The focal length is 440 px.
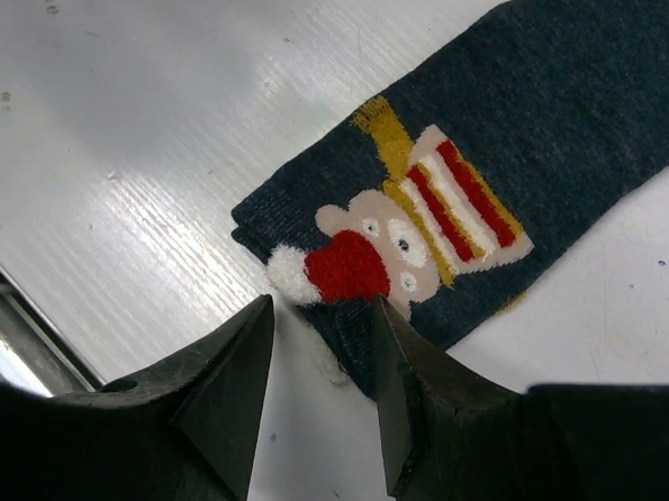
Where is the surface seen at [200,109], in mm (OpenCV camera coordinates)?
(-50, -53, 166)

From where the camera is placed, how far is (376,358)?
140 mm

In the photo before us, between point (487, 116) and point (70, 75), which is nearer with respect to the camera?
point (487, 116)

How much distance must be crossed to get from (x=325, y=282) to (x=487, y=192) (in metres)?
0.06

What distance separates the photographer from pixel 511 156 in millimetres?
148

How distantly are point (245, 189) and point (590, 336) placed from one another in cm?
13.2

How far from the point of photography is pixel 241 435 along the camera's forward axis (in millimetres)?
105

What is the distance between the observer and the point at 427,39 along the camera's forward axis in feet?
0.53

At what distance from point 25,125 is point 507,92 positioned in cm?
18.0

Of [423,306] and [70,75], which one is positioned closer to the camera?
[423,306]

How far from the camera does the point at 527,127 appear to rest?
0.15m

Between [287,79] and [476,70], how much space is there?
68mm

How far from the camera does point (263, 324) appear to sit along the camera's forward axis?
13.3cm

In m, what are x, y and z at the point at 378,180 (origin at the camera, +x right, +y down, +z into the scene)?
(0.015, -0.024, 0.151)

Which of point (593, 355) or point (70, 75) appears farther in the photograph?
point (70, 75)

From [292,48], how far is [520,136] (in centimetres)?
8.8

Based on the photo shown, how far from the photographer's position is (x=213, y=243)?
0.530ft

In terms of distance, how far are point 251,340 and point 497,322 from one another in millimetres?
87

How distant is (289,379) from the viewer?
0.16 m

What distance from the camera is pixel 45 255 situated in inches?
6.52

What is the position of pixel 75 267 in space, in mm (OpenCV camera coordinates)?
(-97, 7, 164)
